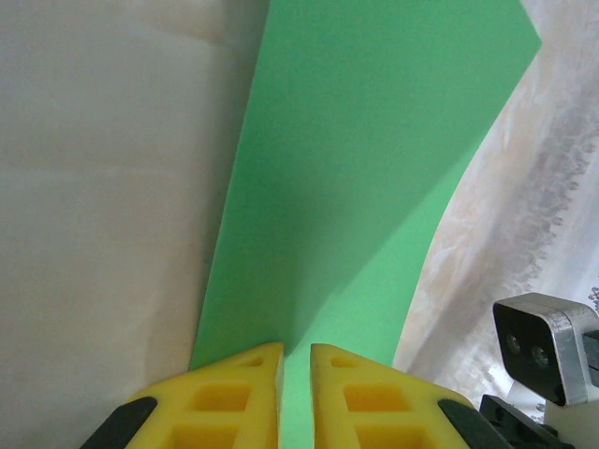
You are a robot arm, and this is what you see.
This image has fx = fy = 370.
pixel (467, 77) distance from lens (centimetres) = 10.9
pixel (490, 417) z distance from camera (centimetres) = 19.9
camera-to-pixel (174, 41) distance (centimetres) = 5.1
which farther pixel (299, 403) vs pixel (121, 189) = pixel (299, 403)
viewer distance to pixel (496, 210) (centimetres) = 18.5
